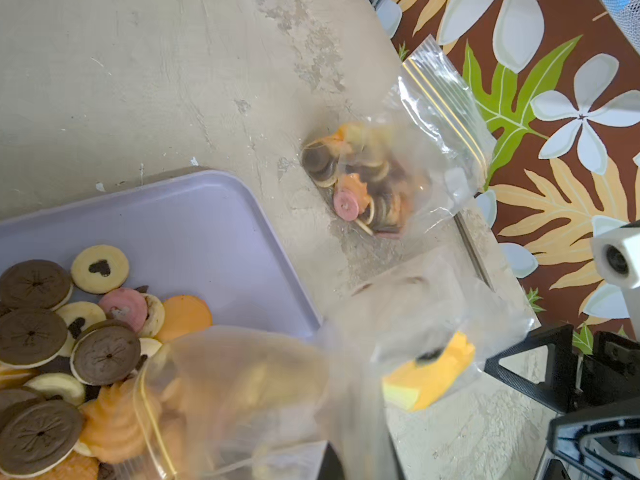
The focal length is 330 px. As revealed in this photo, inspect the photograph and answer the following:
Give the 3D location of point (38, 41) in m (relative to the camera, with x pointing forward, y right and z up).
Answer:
(0.272, -0.212, 0.142)

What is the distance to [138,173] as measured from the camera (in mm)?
276

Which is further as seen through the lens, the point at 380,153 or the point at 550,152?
the point at 550,152

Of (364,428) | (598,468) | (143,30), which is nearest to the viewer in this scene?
(364,428)

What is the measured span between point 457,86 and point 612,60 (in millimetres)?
337

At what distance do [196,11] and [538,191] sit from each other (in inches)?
21.27

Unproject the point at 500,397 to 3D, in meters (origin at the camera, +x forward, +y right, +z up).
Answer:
(0.404, 0.235, -0.192)

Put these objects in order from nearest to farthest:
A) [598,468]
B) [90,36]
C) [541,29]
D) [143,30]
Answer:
[598,468] < [90,36] < [143,30] < [541,29]

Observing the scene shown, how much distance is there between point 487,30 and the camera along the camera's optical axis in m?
0.49

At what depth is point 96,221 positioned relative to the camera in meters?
0.25

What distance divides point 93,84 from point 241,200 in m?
0.14

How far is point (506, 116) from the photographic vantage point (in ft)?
1.67

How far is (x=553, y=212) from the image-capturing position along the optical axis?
0.50m

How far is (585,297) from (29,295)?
67.8 centimetres

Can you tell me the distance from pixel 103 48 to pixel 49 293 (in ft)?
0.65

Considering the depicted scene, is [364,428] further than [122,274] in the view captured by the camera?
No

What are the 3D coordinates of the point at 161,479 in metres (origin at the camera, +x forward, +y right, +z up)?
(0.191, -0.084, -0.121)

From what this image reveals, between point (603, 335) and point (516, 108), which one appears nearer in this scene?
point (603, 335)

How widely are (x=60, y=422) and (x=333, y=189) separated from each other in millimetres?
265

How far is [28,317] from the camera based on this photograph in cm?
20.1

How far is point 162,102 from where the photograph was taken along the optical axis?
30.6 centimetres

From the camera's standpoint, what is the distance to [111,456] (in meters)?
0.19

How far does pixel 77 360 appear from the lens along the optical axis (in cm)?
19.9
